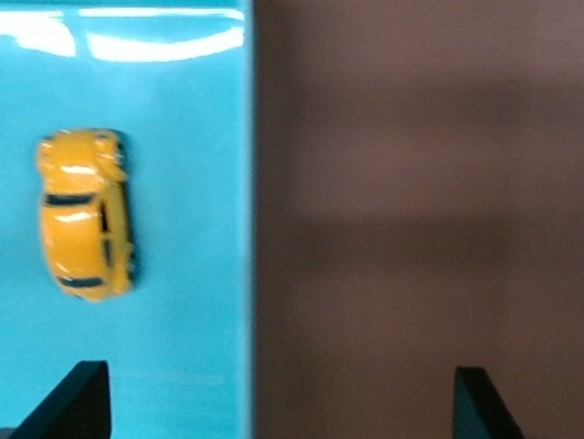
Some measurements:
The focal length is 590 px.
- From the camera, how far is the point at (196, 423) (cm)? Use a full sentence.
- The point at (196, 423) is at a depth of 40.1 centimeters.
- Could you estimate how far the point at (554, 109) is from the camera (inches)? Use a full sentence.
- The point at (554, 109) is at a depth of 13.4 inches.
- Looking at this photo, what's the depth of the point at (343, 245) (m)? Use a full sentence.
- The depth of the point at (343, 245) is 0.368 meters.
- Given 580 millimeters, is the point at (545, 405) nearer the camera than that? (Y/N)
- Y
